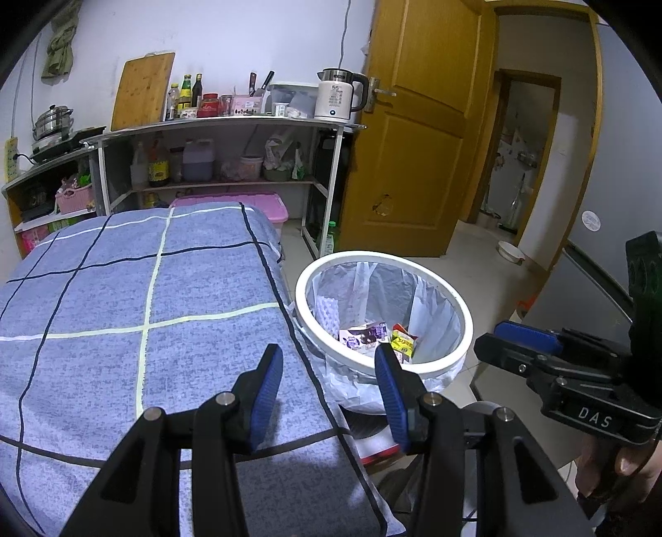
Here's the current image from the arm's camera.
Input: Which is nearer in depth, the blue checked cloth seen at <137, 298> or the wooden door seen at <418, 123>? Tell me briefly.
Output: The blue checked cloth is closest.
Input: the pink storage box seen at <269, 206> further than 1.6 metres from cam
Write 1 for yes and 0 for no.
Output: 0
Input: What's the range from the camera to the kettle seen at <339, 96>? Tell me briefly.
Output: I'd say 0.788 metres.
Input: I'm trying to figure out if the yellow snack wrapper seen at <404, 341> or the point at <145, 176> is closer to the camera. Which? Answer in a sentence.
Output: The closer one is the yellow snack wrapper seen at <404, 341>.
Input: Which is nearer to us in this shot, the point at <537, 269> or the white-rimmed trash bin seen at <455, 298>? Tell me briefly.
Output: The white-rimmed trash bin seen at <455, 298>, it seems.
